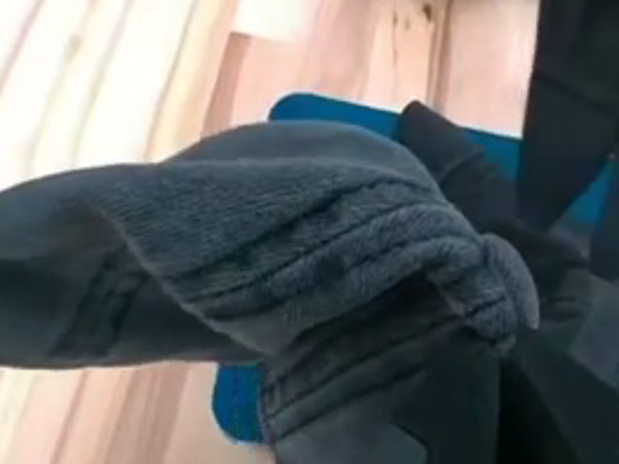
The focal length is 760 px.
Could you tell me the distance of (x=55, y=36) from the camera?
0.494 metres

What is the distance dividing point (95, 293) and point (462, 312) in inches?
2.85

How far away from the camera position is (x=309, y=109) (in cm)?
42.6

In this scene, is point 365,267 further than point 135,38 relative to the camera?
No

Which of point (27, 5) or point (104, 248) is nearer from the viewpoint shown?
point (104, 248)

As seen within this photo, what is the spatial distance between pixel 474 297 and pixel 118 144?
0.384 meters

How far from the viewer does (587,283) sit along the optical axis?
36.7cm

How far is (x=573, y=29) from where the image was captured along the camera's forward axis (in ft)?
0.599

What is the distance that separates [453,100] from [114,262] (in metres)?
0.397

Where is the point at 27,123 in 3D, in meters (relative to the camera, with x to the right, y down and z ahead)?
(-0.159, -0.062, 0.469)

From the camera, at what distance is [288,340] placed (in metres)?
0.129

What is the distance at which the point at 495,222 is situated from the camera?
367 millimetres

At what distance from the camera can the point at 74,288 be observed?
15.2cm

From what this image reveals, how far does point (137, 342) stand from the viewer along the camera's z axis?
154mm

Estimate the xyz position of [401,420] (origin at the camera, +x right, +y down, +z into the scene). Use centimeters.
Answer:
(0.9, 1.9, 7.6)

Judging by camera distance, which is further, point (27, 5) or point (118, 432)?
point (27, 5)

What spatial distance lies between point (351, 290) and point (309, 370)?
1.7 centimetres
